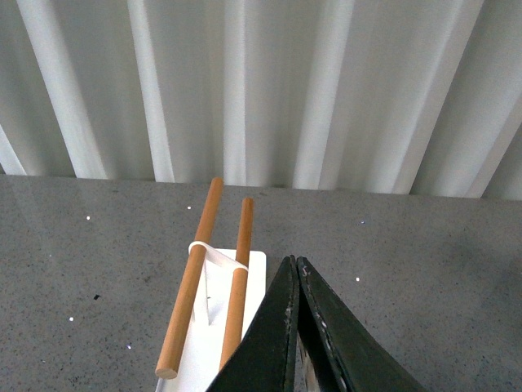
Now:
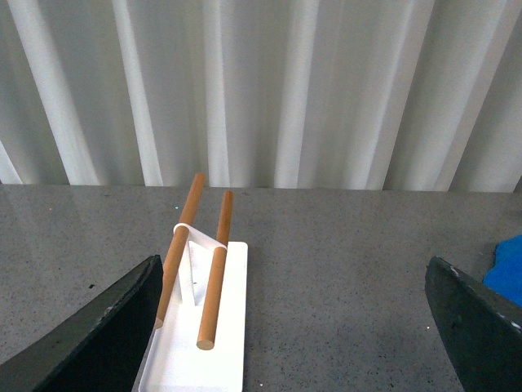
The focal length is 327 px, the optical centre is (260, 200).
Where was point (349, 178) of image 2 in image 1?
[375, 179]
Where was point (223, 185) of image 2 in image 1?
[238, 184]
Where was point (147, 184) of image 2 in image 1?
[157, 179]
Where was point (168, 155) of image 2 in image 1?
[181, 150]
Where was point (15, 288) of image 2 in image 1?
[14, 296]
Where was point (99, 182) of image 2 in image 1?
[106, 176]
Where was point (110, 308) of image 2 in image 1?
on the gripper
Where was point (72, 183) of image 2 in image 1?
[78, 176]
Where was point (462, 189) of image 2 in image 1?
[496, 196]
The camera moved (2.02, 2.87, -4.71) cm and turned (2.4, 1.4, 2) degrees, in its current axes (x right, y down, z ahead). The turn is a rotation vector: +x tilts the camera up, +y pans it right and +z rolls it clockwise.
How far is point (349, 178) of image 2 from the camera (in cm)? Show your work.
Same point in image 1: (375, 179)
Lens distortion: small
With the camera's turn undone = (375, 179) rotated by (-2.4, -1.4, -2) degrees = (365, 189)
Shift in x = 365 - 349 = 16 px
Pixels from centre = 365 - 260 = 105 px
Depth = (focal length * move right - pixels from centre * move ahead) / shift = (327 * 2.02 - 105 * (-4.71)) / 16 = (660.54 - (-494.55)) / 16 = 1155.09 / 16 = 72.2 cm
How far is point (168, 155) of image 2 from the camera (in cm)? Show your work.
Same point in image 1: (181, 150)
Lens distortion: small
With the camera's turn undone = (181, 150) rotated by (-2.4, -1.4, -2) degrees = (171, 167)
Shift in y = 167 - 155 = 12 px
Pixels from centre = 167 - 200 = -33 px
Depth = (focal length * move down - pixels from centre * move ahead) / shift = (327 * 2.87 - (-33) * (-4.71)) / 12 = (938.49 - 155.43) / 12 = 783.06 / 12 = 65.3 cm
